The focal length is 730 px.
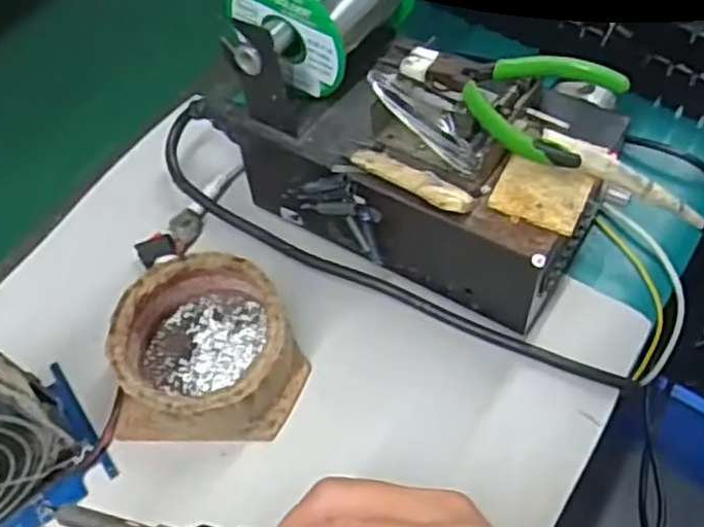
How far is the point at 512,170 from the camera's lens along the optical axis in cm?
34.8

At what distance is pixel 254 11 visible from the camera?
0.36 meters

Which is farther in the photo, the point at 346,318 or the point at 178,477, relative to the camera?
the point at 346,318

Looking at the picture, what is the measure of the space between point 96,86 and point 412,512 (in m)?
0.37

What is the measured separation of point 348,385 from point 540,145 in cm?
15.7

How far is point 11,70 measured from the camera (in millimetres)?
523

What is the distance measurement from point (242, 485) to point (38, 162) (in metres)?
0.25

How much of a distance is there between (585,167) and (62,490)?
0.968ft

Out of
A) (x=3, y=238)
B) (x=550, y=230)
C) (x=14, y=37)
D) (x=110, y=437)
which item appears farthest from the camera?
(x=14, y=37)

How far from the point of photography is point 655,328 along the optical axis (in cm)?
39.1

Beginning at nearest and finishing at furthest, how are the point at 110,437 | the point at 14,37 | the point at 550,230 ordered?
1. the point at 550,230
2. the point at 110,437
3. the point at 14,37

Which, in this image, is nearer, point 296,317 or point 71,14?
point 296,317

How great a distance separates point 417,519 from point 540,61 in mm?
219

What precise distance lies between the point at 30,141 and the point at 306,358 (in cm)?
24.2

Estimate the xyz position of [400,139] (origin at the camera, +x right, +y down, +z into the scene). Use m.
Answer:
(0.025, -0.063, 0.369)

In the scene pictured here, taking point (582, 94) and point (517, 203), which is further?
point (582, 94)

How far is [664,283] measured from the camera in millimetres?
400

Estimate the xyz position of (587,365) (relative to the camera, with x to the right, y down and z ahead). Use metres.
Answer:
(0.124, 0.054, 0.376)

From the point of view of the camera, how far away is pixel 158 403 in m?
0.34

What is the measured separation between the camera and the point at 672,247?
408 millimetres

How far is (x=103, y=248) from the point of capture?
435 mm

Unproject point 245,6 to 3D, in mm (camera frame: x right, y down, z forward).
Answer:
(-52, -128, 365)

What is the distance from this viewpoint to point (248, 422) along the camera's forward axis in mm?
368
